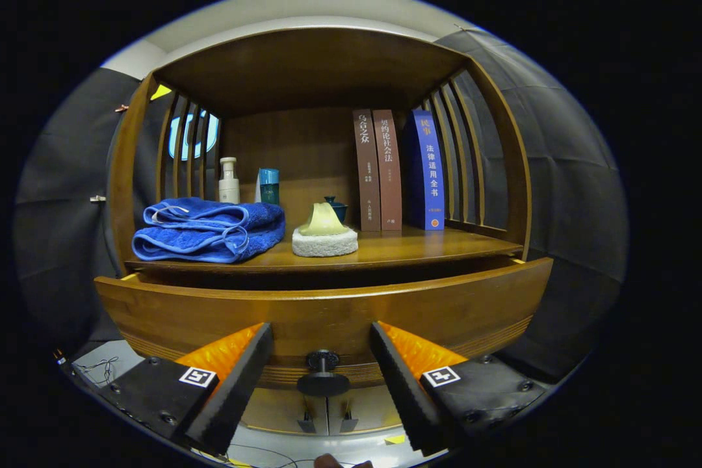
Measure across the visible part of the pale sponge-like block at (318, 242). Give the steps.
Physical span ≈ 7.0 cm
Opposite edges: (292, 242), (357, 242)
Span in pixels = 357 - 292 = 65 px
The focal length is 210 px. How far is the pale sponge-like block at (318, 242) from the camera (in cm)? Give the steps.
Depth = focal length · physical span / span in pixels = 210 · 7.0 / 65 = 22.6 cm
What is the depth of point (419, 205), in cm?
36.6
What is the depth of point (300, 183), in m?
0.502
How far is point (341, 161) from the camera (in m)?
0.490
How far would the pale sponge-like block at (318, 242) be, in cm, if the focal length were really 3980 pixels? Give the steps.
Depth = focal length · physical span / span in pixels = 3980 · 7.0 / 65 = 428.6 cm
